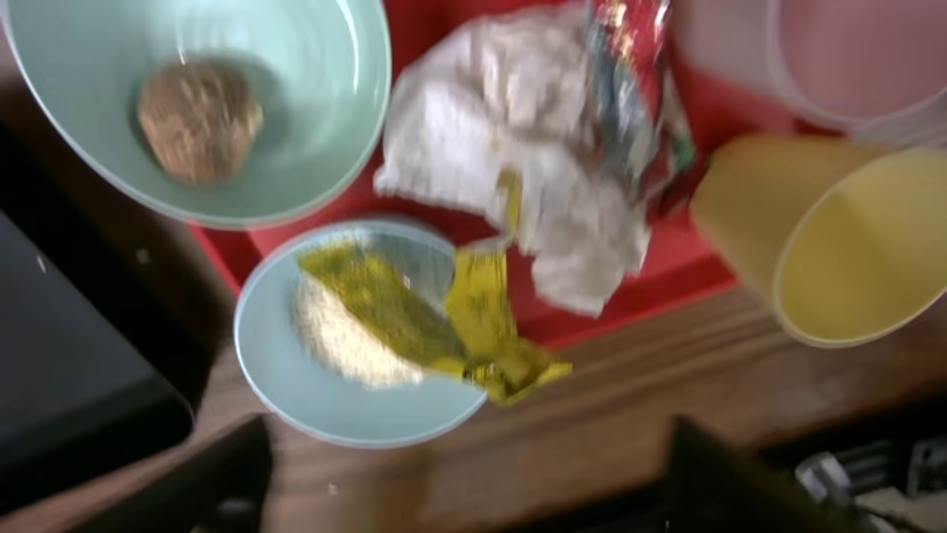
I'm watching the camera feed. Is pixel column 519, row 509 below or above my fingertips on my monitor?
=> Pixel column 519, row 509 appears below the fingertips in the 2D image.
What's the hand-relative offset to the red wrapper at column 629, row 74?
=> The move is 5.2 centimeters right, 6.0 centimeters up and 9.8 centimeters forward.
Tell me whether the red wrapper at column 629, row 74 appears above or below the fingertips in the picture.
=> In the picture, the red wrapper at column 629, row 74 is above the fingertips.
